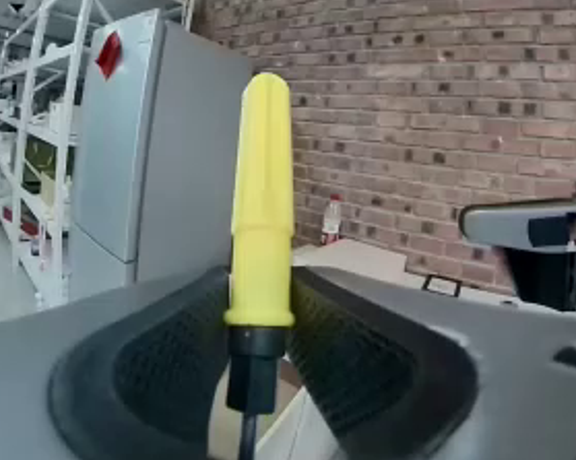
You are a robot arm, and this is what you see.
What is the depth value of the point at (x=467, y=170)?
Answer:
96.4cm
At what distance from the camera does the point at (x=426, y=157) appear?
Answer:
102.5cm
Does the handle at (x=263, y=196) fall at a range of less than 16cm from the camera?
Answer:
yep
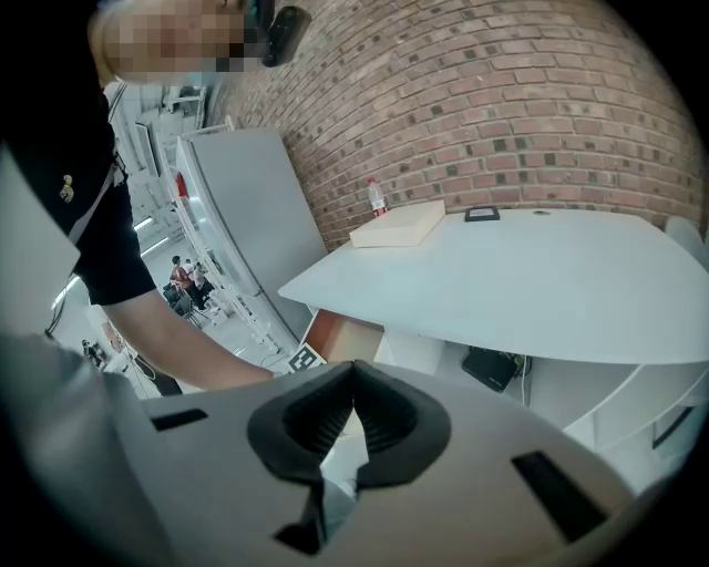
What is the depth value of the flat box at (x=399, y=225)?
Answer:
46.3cm
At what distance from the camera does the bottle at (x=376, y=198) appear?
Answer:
70.4cm
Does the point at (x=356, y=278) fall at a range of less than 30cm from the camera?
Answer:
nope
